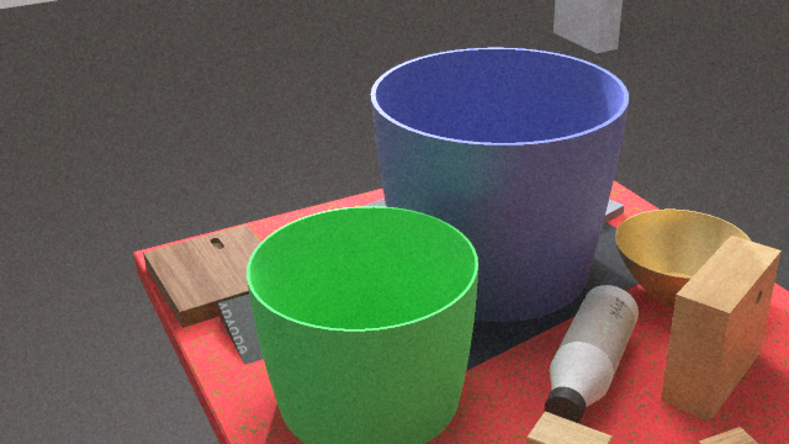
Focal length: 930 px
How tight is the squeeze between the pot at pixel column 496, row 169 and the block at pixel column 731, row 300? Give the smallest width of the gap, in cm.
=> 11.3 centimeters
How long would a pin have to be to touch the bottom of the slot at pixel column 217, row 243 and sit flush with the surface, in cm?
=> 0.6 centimeters
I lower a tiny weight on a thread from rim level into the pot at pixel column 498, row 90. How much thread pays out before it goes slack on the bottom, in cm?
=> 19.0 centimeters
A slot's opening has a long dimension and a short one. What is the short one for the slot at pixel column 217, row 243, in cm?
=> 1.0 centimeters
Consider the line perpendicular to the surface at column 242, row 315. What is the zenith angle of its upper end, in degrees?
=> 14°
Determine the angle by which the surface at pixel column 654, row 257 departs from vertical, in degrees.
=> 38°
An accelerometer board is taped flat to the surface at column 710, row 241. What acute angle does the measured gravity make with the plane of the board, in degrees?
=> 31°
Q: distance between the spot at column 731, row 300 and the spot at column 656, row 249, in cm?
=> 22.4 centimeters
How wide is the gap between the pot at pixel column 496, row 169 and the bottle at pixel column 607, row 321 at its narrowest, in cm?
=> 2.5 centimeters
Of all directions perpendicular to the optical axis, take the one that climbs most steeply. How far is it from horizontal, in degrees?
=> 60°
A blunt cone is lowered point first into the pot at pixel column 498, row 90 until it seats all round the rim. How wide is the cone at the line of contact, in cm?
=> 22.6 centimeters
